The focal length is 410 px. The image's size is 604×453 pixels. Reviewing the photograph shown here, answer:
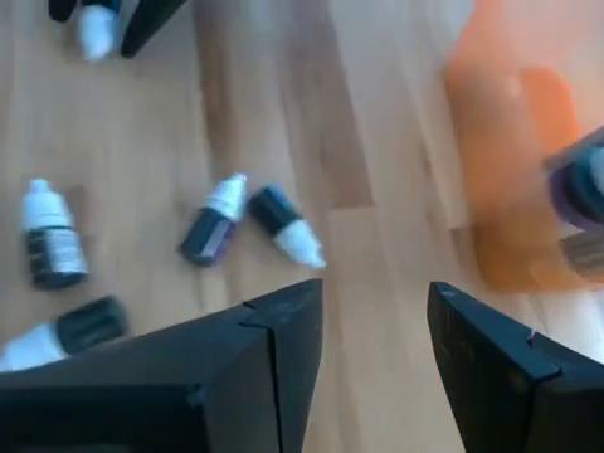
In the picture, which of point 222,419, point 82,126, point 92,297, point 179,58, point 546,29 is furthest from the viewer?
point 546,29

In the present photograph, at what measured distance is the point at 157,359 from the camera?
55mm

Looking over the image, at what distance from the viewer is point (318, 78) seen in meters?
0.249

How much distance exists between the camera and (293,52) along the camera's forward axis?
0.252 m

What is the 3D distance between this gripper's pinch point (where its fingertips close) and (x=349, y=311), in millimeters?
105

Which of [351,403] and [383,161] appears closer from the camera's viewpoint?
[351,403]

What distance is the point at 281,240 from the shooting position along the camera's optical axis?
20.2cm

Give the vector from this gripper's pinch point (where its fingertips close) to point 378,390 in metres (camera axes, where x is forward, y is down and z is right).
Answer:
(0.093, 0.063, 0.017)

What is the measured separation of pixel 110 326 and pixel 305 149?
0.429 feet

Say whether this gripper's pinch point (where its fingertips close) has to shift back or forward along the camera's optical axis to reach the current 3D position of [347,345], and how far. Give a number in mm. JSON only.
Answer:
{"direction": "forward", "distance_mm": 97}

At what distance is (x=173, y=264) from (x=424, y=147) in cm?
16.1

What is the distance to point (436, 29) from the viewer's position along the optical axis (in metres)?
0.283

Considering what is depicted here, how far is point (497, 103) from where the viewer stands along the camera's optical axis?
0.684 ft

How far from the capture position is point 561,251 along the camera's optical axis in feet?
0.579

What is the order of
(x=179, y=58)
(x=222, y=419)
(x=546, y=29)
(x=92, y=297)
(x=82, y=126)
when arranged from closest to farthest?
(x=222, y=419) < (x=92, y=297) < (x=82, y=126) < (x=179, y=58) < (x=546, y=29)

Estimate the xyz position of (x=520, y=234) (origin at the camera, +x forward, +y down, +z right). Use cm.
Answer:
(19.7, 0.4, 11.1)

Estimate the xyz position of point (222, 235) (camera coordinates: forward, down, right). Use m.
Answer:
(0.193, 0.004, -0.036)

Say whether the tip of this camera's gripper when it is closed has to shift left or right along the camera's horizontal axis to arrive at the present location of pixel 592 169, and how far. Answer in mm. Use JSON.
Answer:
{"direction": "right", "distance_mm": 105}

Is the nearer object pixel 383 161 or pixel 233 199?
pixel 233 199

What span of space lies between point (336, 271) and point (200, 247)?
0.231 feet

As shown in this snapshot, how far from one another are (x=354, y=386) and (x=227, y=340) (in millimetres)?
155

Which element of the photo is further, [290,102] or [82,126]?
[290,102]

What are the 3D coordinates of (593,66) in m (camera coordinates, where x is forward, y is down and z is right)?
(0.275, -0.117, 0.211)

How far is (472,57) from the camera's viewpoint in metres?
0.232

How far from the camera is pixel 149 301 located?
0.193 metres

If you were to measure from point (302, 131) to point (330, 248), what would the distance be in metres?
0.070

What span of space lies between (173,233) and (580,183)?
18.9 cm
